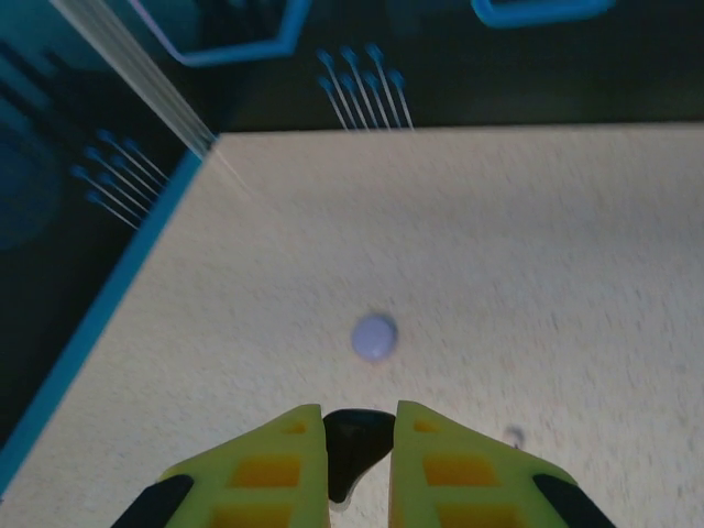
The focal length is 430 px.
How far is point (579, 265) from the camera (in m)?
0.439
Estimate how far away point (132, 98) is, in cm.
71.9
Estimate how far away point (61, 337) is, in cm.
66.9
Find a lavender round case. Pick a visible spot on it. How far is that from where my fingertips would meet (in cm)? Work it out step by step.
Where the fingertips would meet: at (359, 428), depth ≈ 9.3 cm
Lavender round case: at (374, 338), depth ≈ 45.9 cm
Forward = object depth - fingertip depth = 45.9 - 9.3 = 36.6 cm
Right of the fingertips ≈ 2.1 cm
Down from the fingertips ≈ 4.0 cm
Total distance = √(forward² + right² + down²) = √(36.6² + 2.1² + 4.0²) = 36.9 cm
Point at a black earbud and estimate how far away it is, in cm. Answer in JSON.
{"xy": [354, 446], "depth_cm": 8.5}
